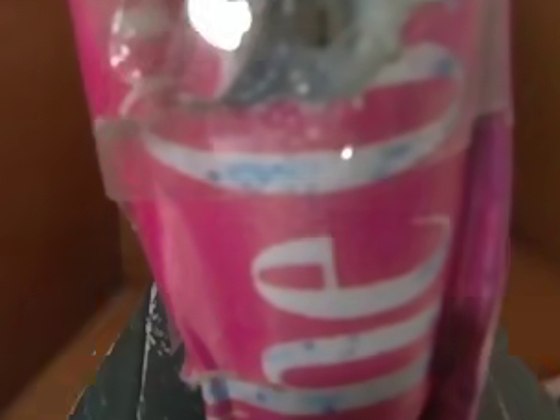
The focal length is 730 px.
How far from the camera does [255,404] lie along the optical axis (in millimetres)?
59

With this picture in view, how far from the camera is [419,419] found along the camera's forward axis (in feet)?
0.210

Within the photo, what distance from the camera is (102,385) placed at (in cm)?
7.2

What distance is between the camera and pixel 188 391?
0.067 metres

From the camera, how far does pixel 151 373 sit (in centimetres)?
7.1

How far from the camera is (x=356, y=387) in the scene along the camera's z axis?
0.191ft
